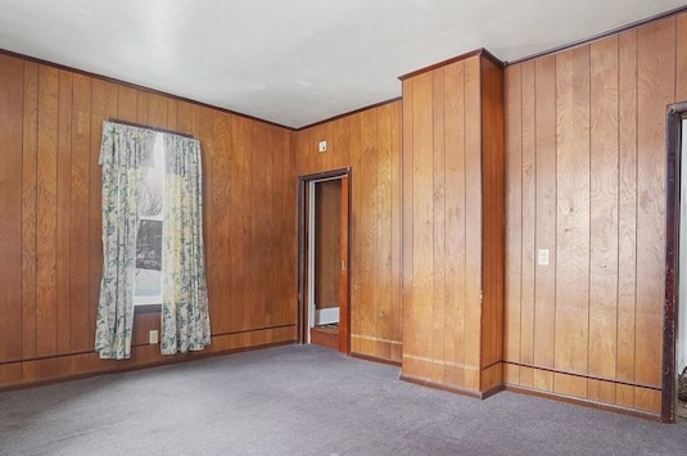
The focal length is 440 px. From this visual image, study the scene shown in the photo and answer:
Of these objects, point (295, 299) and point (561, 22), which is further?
point (295, 299)

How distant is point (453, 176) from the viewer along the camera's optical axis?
153 inches

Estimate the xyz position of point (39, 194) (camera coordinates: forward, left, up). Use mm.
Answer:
(3760, 2669, 292)

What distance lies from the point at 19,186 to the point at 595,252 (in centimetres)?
472

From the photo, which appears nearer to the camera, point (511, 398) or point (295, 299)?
point (511, 398)

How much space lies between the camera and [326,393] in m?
3.67

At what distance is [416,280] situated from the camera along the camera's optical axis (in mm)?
4093

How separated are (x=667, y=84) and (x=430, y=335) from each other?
2561 millimetres

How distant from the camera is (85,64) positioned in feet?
12.8

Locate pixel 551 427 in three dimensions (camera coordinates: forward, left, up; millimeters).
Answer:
(3046, -1402, -1350)

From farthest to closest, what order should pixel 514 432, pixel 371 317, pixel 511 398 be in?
pixel 371 317 > pixel 511 398 > pixel 514 432

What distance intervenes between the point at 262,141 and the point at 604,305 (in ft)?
13.3

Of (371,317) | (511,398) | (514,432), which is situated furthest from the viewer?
(371,317)

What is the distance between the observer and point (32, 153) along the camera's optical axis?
374 cm

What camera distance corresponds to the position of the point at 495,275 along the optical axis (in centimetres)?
386

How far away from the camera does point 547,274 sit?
376cm

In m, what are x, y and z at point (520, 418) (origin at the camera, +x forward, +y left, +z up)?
(3.20, -1.26, -1.36)

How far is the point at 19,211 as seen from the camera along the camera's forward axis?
364 cm

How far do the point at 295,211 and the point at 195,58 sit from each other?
253 cm

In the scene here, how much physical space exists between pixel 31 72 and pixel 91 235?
4.90 ft

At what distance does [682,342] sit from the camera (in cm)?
454

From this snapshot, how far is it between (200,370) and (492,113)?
3628 mm

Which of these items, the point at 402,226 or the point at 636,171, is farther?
the point at 402,226
